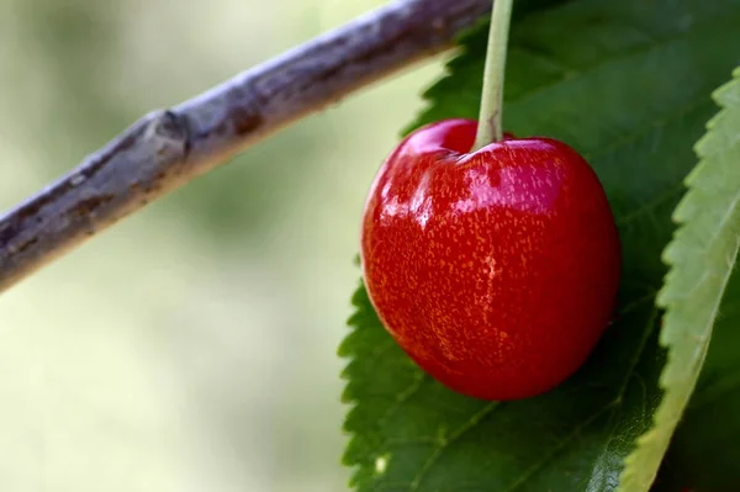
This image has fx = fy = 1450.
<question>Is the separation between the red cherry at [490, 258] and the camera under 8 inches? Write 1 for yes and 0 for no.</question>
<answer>1</answer>
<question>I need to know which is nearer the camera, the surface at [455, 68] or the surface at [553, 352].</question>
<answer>Of the surface at [553, 352] and the surface at [455, 68], the one nearer the lens is the surface at [553, 352].</answer>
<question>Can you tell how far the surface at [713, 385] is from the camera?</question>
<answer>From where the picture was taken, the surface at [713, 385] is about 5.2 inches away.</answer>
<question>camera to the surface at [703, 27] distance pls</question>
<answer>The distance between the lens and the surface at [703, 27] is 5.6 inches.</answer>
